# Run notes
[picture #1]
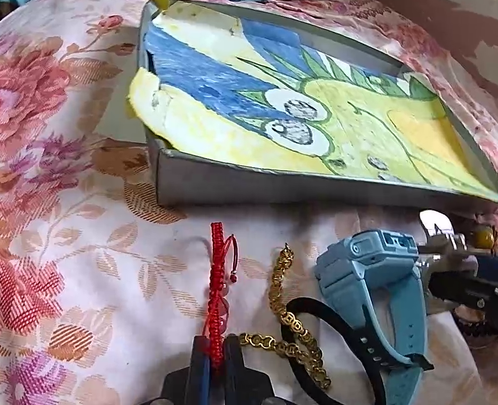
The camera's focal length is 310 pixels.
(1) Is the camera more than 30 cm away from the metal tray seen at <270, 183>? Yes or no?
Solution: no
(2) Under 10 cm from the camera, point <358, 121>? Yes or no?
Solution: no
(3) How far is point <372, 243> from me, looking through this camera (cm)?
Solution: 12.5 cm
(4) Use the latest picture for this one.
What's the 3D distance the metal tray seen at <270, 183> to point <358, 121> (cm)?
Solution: 16.1 cm
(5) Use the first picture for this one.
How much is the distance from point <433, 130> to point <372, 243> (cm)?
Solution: 28.1 cm
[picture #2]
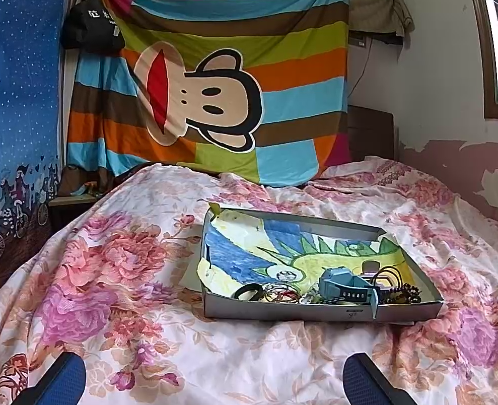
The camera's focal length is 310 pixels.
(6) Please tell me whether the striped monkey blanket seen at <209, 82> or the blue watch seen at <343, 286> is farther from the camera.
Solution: the striped monkey blanket
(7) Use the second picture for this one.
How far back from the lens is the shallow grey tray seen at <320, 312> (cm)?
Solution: 34.1 cm
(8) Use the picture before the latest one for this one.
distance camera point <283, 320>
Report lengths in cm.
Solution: 12.1 cm
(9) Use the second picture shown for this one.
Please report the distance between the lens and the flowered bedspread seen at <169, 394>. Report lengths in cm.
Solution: 20.2 cm
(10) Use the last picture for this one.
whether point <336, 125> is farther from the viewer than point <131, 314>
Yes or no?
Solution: yes
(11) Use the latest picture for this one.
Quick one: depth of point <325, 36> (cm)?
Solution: 168.5 cm
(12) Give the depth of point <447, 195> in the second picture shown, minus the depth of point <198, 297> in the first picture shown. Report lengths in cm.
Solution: 106.2 cm
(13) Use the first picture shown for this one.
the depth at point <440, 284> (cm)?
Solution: 14.8 cm
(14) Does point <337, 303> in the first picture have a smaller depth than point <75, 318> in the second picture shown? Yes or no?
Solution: yes
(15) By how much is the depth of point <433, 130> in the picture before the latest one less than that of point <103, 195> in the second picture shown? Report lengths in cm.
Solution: 84.5 cm
